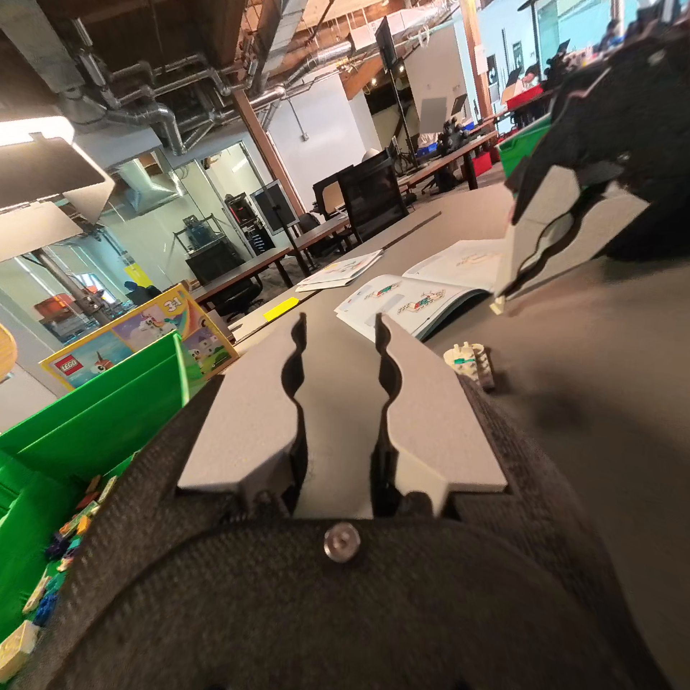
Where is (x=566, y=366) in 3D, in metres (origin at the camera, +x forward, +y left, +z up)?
(0.193, -0.148, -0.014)

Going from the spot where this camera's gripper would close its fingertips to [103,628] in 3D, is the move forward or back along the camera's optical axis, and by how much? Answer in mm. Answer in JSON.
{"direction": "back", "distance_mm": 110}

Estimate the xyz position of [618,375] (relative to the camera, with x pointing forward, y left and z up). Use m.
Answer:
(0.172, -0.163, -0.018)

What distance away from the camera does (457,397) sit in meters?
0.086

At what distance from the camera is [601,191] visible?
19.3 centimetres

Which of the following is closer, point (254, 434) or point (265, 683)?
point (265, 683)

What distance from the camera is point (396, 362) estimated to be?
0.100m

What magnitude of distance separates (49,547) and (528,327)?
1.519ft

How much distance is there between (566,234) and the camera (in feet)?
0.700

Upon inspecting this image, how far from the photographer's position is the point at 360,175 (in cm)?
202.8

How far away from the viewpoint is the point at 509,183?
235 mm

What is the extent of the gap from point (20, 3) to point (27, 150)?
316.0 cm

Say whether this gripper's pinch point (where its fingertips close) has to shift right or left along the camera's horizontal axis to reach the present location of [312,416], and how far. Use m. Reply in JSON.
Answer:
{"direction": "left", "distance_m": 0.031}

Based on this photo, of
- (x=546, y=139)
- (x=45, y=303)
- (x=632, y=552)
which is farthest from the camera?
(x=45, y=303)

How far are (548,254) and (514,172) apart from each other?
0.071m

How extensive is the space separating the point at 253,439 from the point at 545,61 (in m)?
7.593

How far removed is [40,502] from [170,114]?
520.7 centimetres

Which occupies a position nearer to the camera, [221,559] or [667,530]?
[221,559]

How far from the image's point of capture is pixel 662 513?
0.384 feet

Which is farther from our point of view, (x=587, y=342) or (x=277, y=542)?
(x=587, y=342)

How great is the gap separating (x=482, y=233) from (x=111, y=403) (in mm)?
565

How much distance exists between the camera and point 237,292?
299.1cm

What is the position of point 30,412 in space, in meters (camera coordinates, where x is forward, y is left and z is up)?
(3.659, 3.976, -0.847)

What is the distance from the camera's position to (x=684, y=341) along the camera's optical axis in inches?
6.74

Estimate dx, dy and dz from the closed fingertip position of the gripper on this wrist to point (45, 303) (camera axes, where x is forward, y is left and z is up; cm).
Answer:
(438.0, 469.5, 64.0)

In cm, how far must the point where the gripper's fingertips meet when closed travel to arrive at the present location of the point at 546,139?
16.9

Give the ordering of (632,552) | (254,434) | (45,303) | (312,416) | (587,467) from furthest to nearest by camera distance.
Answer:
(45,303) > (312,416) > (587,467) > (632,552) > (254,434)
